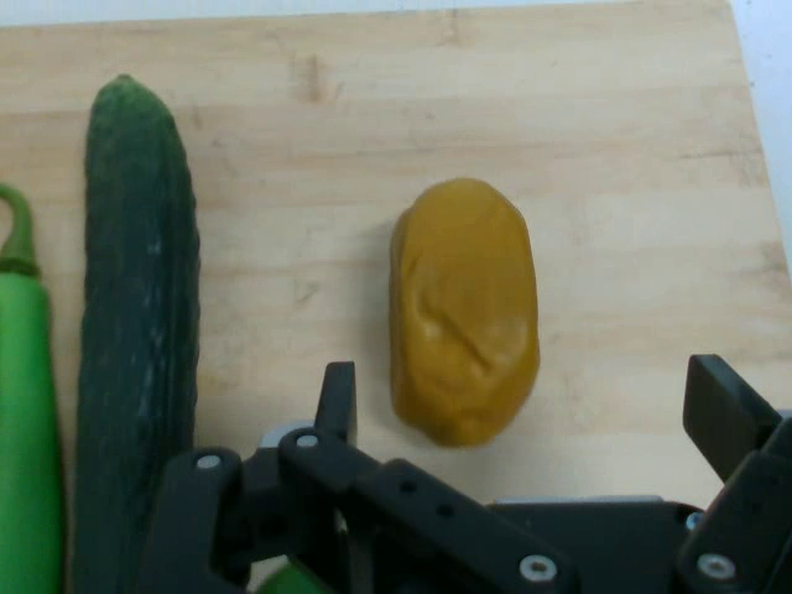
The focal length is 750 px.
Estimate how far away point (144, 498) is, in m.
0.235
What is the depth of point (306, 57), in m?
0.331
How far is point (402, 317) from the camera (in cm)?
24.1
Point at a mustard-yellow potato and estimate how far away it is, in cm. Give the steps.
Position in the image: (467, 311)
Opposite edges: (464, 178), (464, 446)
Span in pixels = 446 - 178 = 268 px
True span ~ 9.0 cm
Distance = focal length * true span / span in pixels = 750 * 9.0 / 268 = 25.2 cm
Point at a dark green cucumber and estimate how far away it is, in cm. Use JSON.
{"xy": [137, 322], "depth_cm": 25.3}
